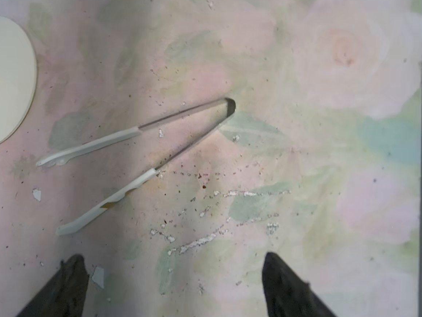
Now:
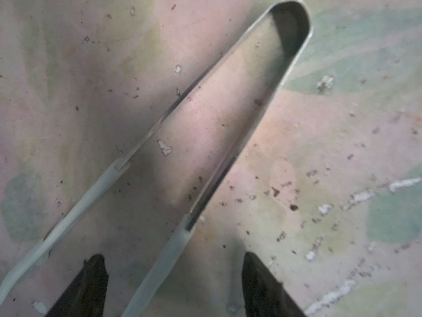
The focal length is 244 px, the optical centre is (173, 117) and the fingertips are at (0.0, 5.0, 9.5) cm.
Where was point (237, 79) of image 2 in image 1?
[205, 120]
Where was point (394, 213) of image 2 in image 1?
[242, 206]
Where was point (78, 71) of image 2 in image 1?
[140, 81]
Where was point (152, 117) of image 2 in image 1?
[162, 116]
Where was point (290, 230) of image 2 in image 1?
[198, 197]
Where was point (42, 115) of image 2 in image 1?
[110, 90]
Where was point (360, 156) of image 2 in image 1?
[237, 174]
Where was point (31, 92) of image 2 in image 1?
[111, 77]
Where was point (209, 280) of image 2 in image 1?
[149, 211]
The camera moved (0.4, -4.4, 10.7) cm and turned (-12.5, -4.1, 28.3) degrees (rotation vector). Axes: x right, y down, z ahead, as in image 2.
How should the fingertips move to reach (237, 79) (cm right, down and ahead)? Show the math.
Match in image 1: (205, 120)
Lens distortion: small, but non-square pixels can throw off triangulation
Estimated depth ≈ 9.1 cm
Right of the camera = (x - centre x) * depth / focal length = (237 - 173) * 9.1 / 244 = 2.4 cm
Down from the camera = (y - centre y) * depth / focal length = (79 - 117) * 9.1 / 244 = -1.4 cm
From the fingertips = (right, down, depth) - fingertips = (2.4, -1.4, 9.1) - (0.0, 5.0, 9.5) = (2.4, -6.4, -0.4) cm
Is that point where the fingertips would close? no
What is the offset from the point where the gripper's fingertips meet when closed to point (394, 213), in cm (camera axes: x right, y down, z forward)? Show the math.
Match in image 1: (242, 206)
Lens distortion: small
Without the rotation = (242, 206) rotated by (12.5, 4.1, -28.3) degrees = (279, 107)
Parallax in x = 279 - 394 = -115 px
Pixels from centre = 279 - 173 = 106 px
Depth = (focal length * move right - pixels from centre * move ahead) / parallax = (244 * 0.4 - 106 * 10.7) / (-115) = (97.6 - 1134.2) / (-115) = -1036.6 / (-115) = 9.0 cm
Right of the camera ≈ 8.2 cm
Down from the camera ≈ 3.3 cm
From the fingertips = (right, down, depth) - fingertips = (8.2, 3.3, 9.0) - (0.0, 5.0, 9.5) = (8.2, -1.7, -0.5) cm
Is that point where the fingertips would close? no
